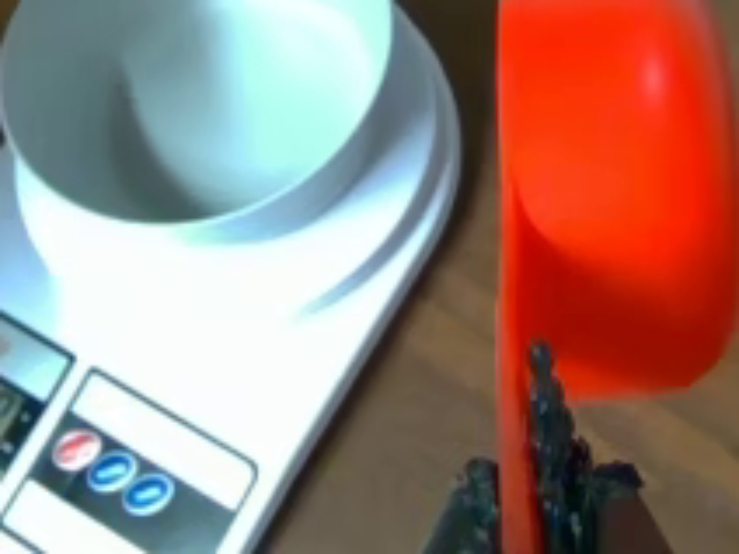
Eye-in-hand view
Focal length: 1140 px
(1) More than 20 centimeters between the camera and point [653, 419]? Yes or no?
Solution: Yes.
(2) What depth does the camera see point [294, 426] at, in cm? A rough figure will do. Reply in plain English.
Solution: Point [294, 426] appears at a camera distance of 36 centimeters.
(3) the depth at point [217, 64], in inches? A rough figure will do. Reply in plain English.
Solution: From the viewpoint of this photo, point [217, 64] is 15 inches away.
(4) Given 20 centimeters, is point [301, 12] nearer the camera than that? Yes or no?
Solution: No.
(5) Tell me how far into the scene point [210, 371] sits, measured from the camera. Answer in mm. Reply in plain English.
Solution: Measured from the camera, point [210, 371] is 368 millimeters away.
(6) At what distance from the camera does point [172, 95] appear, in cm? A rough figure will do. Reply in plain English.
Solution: In camera coordinates, point [172, 95] has a depth of 39 centimeters.
